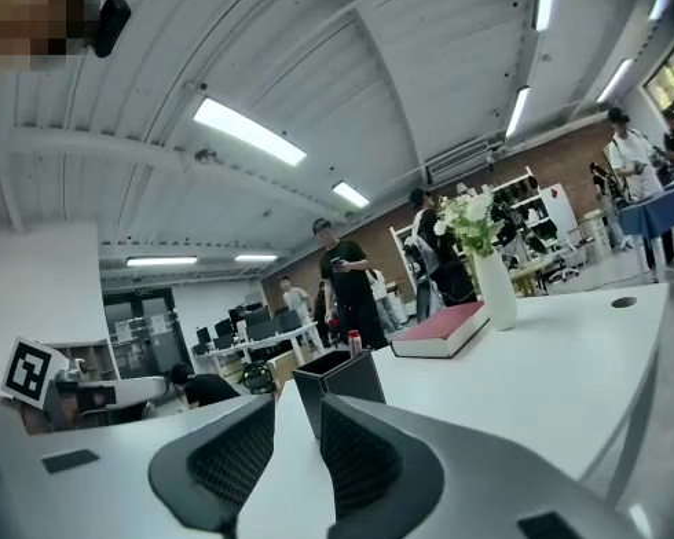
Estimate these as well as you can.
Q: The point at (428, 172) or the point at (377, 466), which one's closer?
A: Looking at the point at (377, 466) and the point at (428, 172), the camera sits closer to the point at (377, 466).
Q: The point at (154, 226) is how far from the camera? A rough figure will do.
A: The camera is separated from the point at (154, 226) by 8ft.
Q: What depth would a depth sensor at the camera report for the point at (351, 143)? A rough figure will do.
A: The depth of the point at (351, 143) is 9ft.
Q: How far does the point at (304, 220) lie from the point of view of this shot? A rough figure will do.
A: Looking through the camera, the point at (304, 220) is about 15ft away.
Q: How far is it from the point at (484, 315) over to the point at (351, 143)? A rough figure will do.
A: Going straight from the point at (484, 315) to the point at (351, 143) covers 10ft.
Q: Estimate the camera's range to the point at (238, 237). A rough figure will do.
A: In this image, the depth of the point at (238, 237) is roughly 13ft.
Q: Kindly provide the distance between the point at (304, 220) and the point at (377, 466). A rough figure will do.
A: The distance from the point at (304, 220) to the point at (377, 466) is 15ft.
